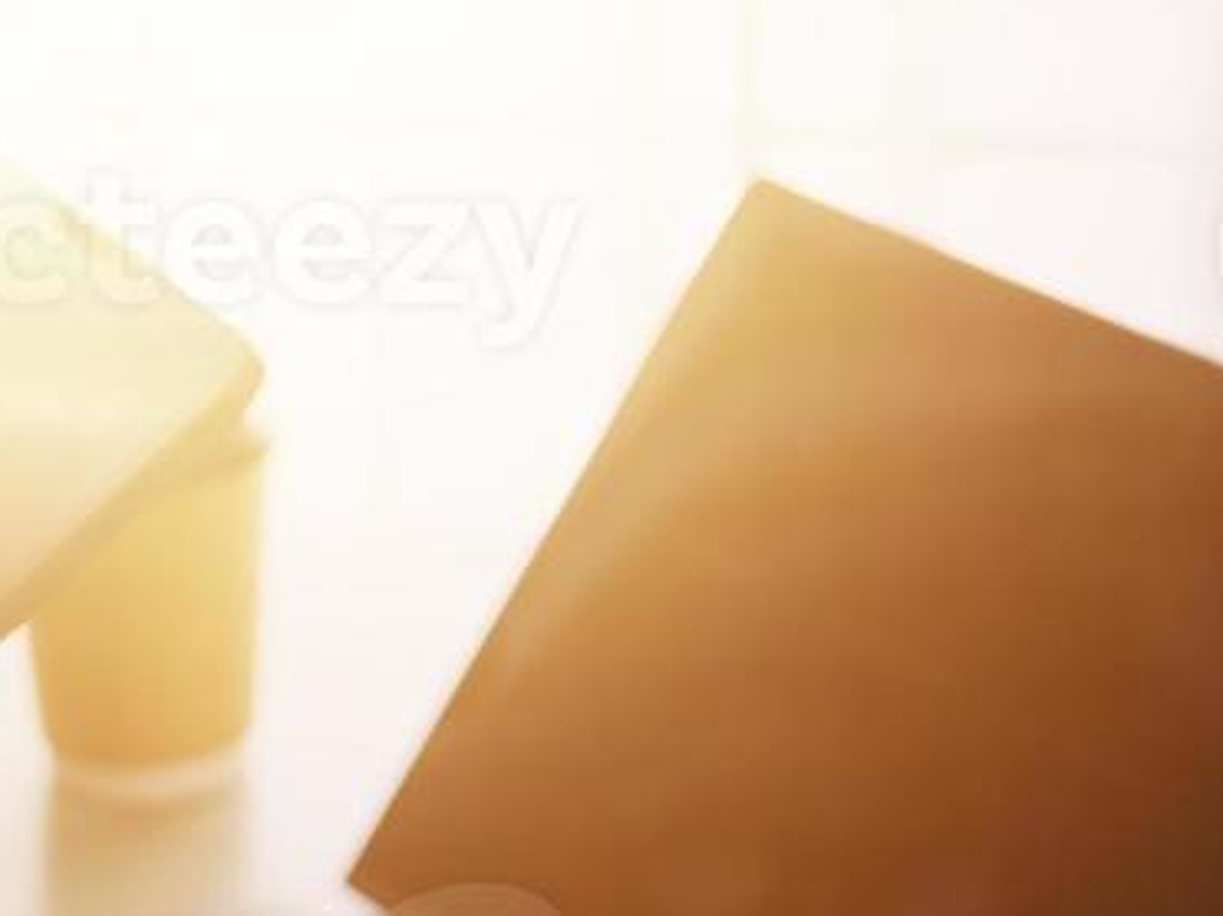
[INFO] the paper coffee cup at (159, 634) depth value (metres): 1.3
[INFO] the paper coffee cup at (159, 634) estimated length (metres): 0.1
